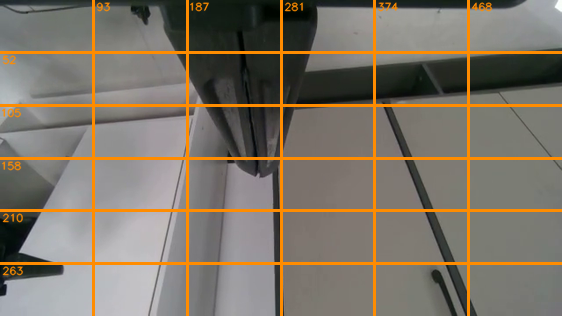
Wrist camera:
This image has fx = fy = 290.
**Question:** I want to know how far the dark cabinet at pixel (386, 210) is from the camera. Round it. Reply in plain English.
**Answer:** From the look of it, the dark cabinet at pixel (386, 210) is 49cm from the camera.

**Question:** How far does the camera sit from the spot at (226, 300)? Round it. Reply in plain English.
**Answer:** The z-distance from the camera to the spot at (226, 300) is 71cm.

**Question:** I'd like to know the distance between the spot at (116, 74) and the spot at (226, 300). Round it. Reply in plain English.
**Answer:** Taking depth into account, the spot at (116, 74) and the spot at (226, 300) are 68cm apart.

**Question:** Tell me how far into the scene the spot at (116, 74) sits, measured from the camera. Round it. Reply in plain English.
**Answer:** Measured from the camera, the spot at (116, 74) is 79cm away.

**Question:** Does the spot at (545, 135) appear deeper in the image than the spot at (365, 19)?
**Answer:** no

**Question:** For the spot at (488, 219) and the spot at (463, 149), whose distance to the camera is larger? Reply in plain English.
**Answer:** Depth comparison of the spot at (488, 219) and the spot at (463, 149): the farther is the spot at (463, 149).

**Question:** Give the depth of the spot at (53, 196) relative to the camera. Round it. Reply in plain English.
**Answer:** The z-distance from the camera to the spot at (53, 196) is 61cm.

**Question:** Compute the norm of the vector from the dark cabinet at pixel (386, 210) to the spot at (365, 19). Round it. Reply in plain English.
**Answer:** The Euclidean distance from the dark cabinet at pixel (386, 210) to the spot at (365, 19) measures 46cm.

